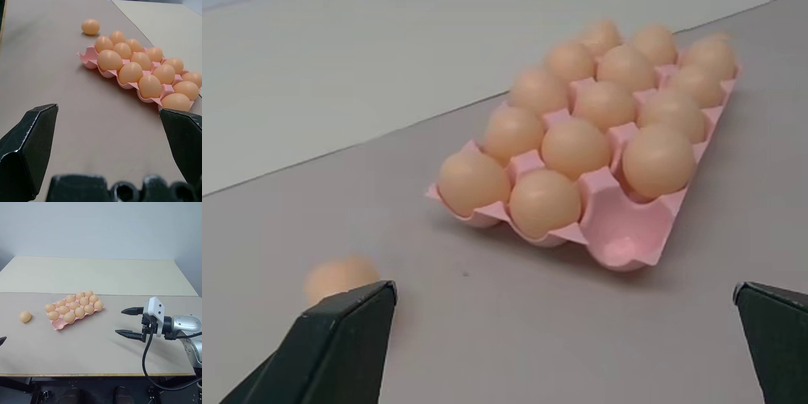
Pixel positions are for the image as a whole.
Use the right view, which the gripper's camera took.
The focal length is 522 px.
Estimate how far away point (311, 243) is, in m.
0.315
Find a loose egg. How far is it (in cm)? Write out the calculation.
Location: (342, 279)
Endpoints: (304, 289), (373, 264)
Apparent size = √((373 − 304)² + (289 − 264)²) = 73 px
True size ≈ 3.5 cm
Depth = focal length × true size ÷ apparent size = 522 × 3.5 ÷ 73 = 25.0 cm
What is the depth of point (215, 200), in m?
0.353
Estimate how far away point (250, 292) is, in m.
0.289
